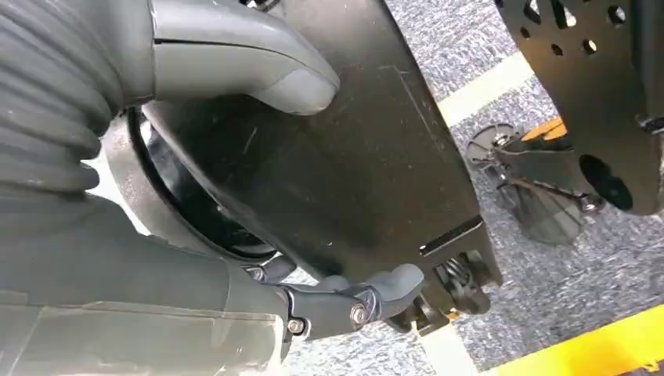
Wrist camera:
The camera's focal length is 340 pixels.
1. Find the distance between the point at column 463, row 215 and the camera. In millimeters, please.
142
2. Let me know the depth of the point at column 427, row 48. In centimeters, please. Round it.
56
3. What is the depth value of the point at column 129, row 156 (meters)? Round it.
0.12
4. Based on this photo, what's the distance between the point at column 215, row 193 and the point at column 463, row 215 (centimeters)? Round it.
10
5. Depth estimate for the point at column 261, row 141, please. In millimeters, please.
108
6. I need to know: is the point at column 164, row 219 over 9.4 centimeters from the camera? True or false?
true
